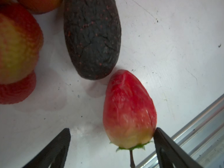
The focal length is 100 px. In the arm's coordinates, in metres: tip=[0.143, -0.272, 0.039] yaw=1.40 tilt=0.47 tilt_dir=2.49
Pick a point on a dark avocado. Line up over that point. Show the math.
Dark avocado: at (92, 35)
Spot straight below the gripper: (103, 119)
Gap right in the image ≈ -0.017 m
Gap up in the image ≈ 0.080 m
Image right, in the arm's axes = (cos(yaw), sin(yaw)) = (cos(1.40), sin(1.40)) = (0.170, 0.985)
Image up, in the arm's axes = (-sin(yaw), cos(yaw)) = (-0.985, 0.170)
Move = gap right × image right + gap up × image up = -0.017 × (0.170, 0.985) + 0.080 × (-0.985, 0.170) = (-0.082, -0.003) m
New position = tip + move = (0.143, -0.272) + (-0.082, -0.003) = (0.061, -0.275) m
Length of the move = √((-0.082)² + (-0.003)²) = 0.082 m
Lined up before moving (within 0.02 m)? 0.082 ≥ 0.02, so no
